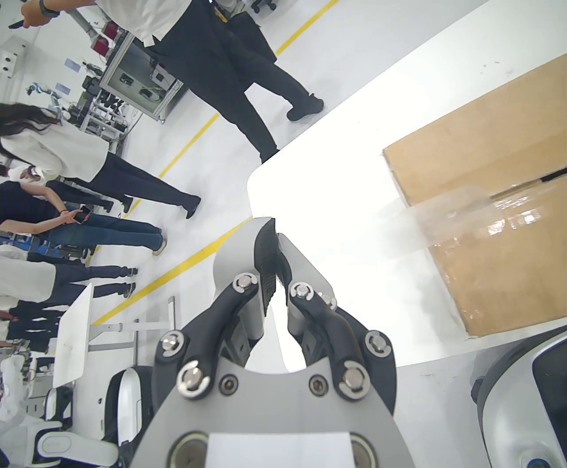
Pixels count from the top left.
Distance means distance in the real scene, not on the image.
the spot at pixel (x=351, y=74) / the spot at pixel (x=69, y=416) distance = 5.2 metres.
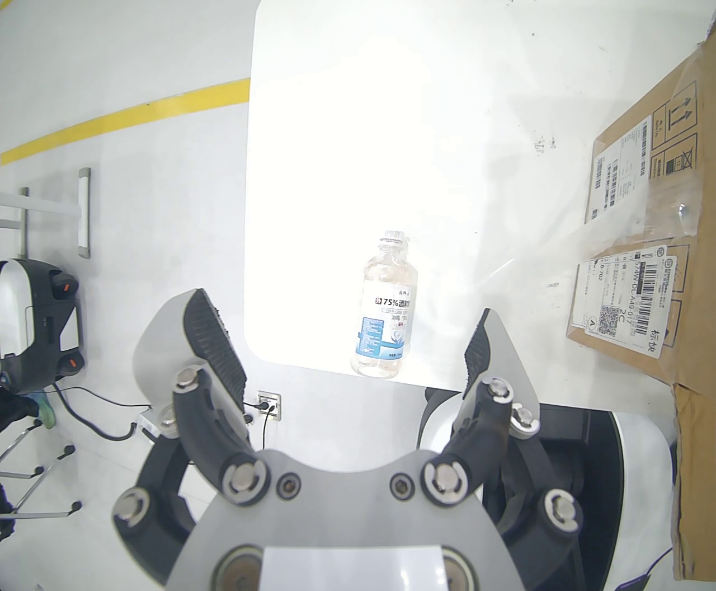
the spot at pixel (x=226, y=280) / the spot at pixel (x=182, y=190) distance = 0.5 metres.
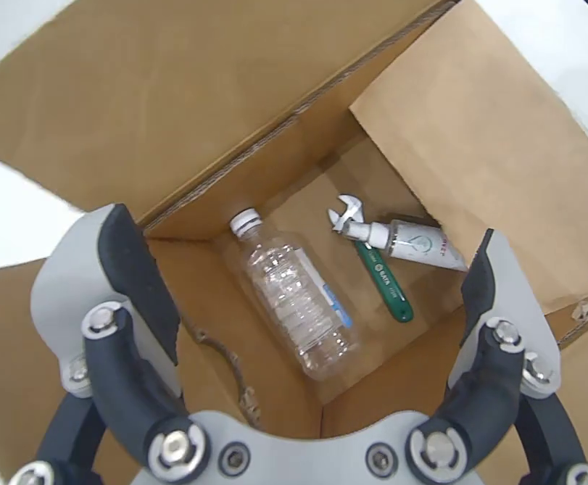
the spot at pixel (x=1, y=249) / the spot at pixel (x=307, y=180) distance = 0.4 metres.
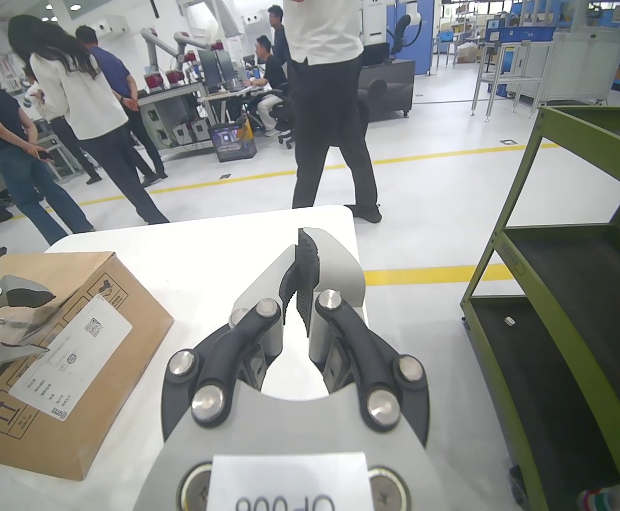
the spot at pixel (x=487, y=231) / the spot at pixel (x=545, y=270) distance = 0.9 metres.
